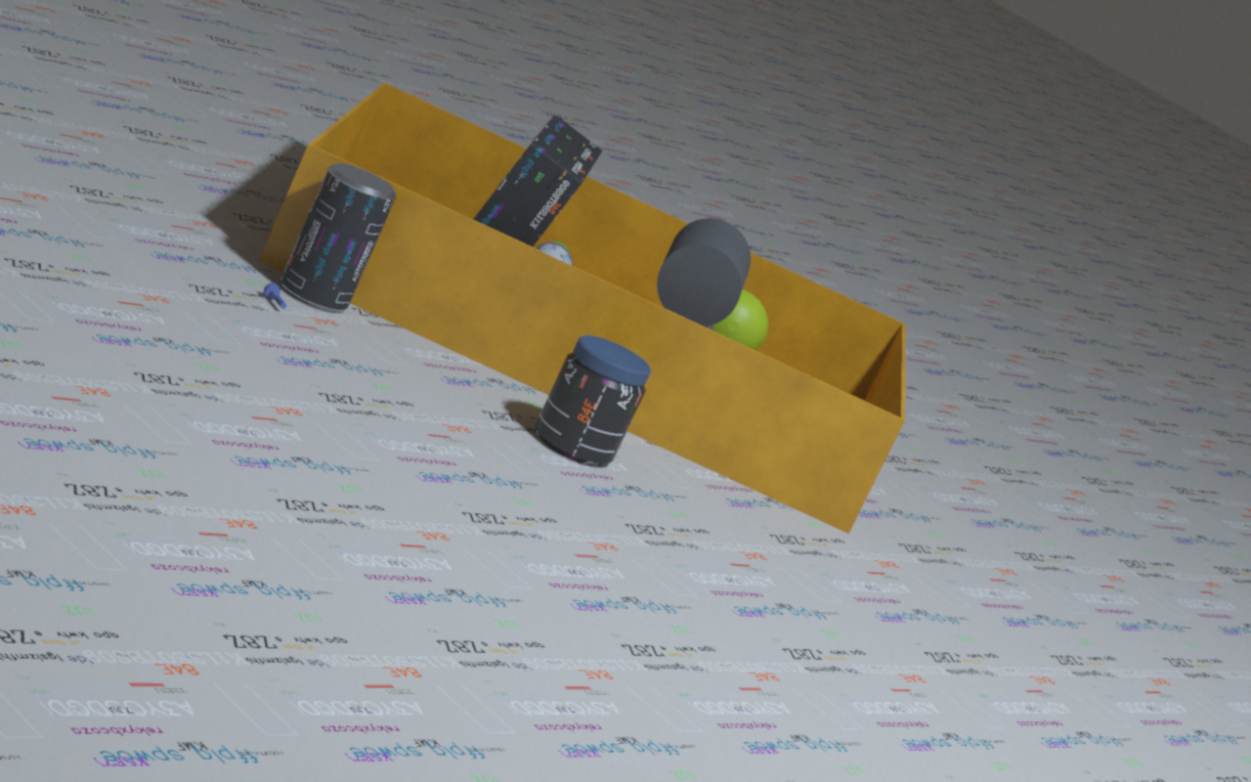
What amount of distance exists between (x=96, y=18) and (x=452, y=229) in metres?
0.813

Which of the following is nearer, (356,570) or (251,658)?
(251,658)

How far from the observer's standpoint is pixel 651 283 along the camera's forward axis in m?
3.080

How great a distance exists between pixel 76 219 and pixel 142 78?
0.592 metres

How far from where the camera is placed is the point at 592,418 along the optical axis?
8.339 feet

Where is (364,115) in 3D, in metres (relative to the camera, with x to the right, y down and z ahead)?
(-0.265, -0.279, 2.976)

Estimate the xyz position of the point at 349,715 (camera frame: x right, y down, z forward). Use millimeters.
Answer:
(-176, 206, 1866)

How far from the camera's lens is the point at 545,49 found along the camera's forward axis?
171.21 inches

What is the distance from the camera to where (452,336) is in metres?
2.704

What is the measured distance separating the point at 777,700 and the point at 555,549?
22.5 cm

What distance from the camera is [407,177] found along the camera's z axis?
307.7 cm

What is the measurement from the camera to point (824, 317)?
10.077 ft

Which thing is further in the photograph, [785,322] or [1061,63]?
[1061,63]

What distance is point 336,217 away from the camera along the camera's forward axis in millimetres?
2617

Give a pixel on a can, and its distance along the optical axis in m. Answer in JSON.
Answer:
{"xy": [338, 238], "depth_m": 2.621}

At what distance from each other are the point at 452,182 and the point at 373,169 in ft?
0.274

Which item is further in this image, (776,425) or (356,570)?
(776,425)

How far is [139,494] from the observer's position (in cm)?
205.6

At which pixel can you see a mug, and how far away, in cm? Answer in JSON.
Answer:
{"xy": [705, 272], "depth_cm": 270.7}
